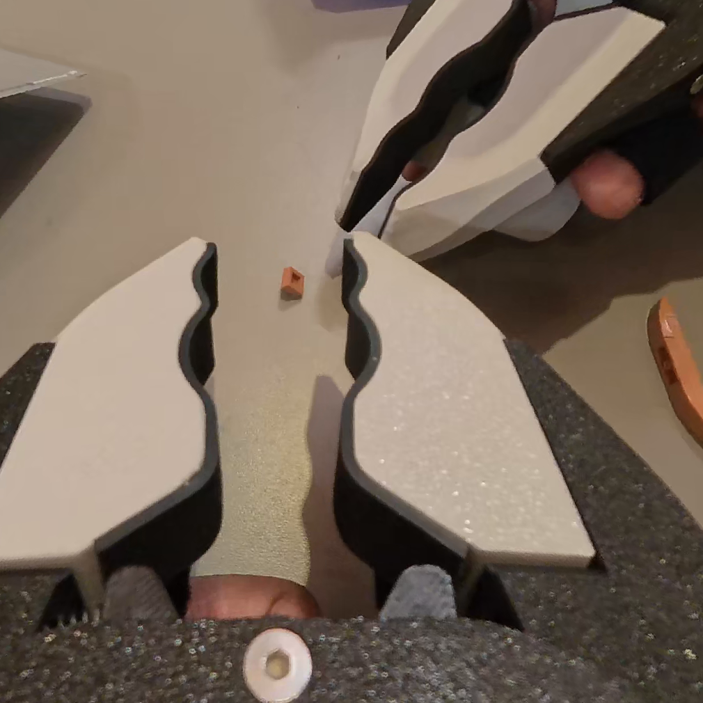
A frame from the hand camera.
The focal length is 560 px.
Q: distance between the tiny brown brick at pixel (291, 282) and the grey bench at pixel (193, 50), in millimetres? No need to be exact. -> Just about 148 millimeters.
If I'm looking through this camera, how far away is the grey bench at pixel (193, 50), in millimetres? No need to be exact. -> Estimated at 251 millimeters.
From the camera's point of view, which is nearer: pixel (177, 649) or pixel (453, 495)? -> Pixel (177, 649) is the nearer one.
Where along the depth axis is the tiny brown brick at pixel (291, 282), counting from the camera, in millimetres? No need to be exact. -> About 193 millimeters from the camera.
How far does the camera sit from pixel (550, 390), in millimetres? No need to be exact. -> 90 millimeters from the camera.
